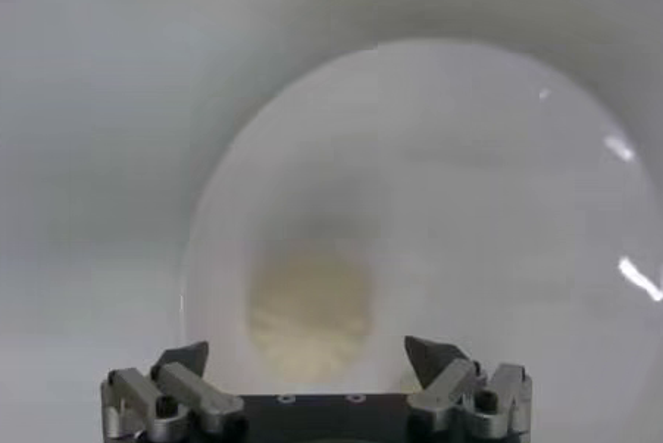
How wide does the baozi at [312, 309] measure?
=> ~0.079 m.
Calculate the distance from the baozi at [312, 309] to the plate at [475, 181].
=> ~0.134 m.
